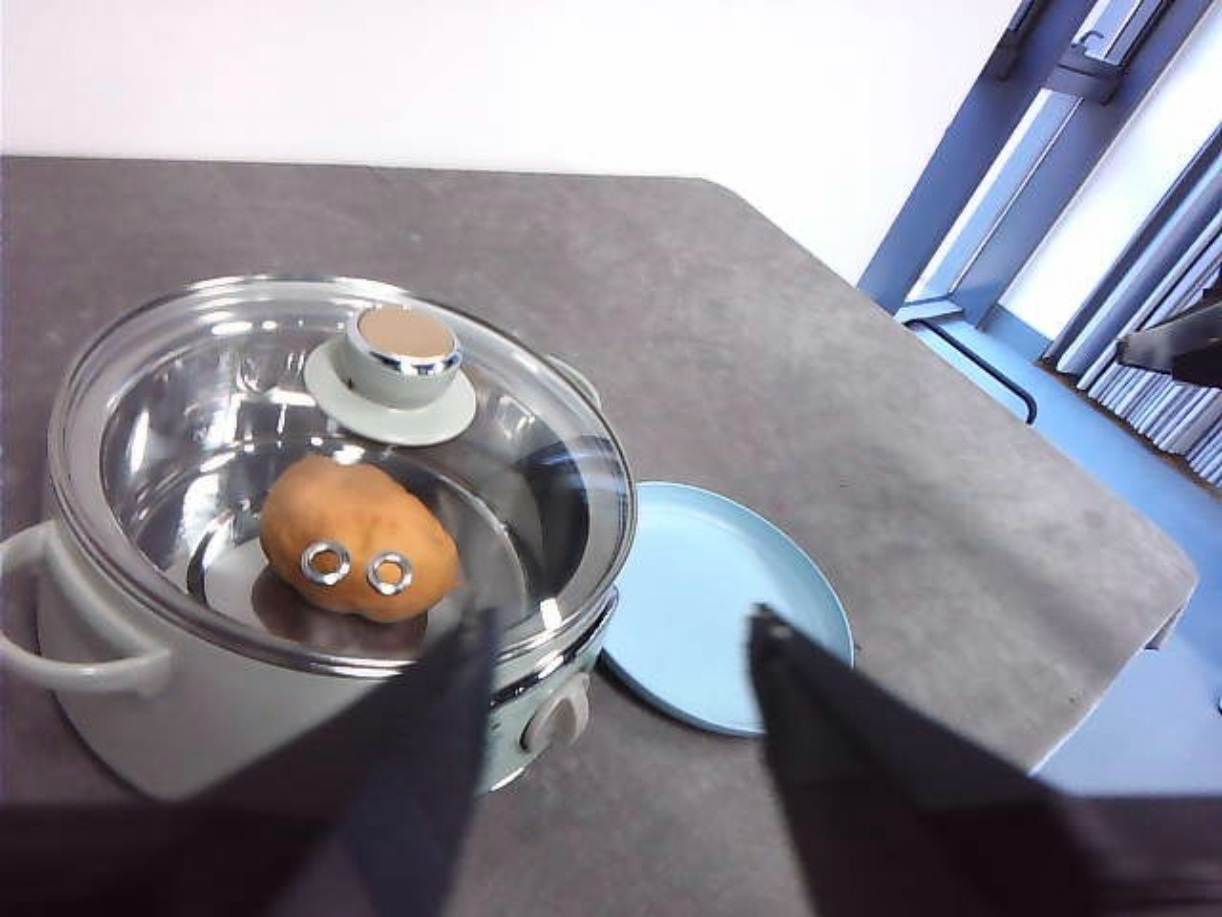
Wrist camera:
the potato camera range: 380 millimeters
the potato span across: 64 millimeters
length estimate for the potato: 92 millimeters
